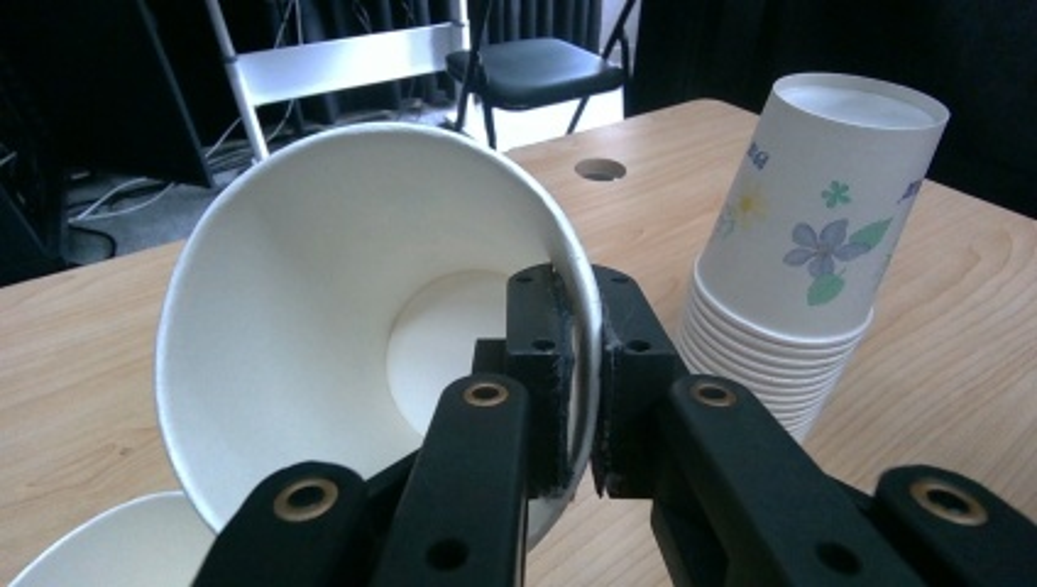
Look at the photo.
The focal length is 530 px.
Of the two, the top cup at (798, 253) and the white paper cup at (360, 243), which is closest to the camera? the white paper cup
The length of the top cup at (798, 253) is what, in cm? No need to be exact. 9 centimetres
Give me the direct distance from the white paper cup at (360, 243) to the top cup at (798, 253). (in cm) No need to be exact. 14 centimetres
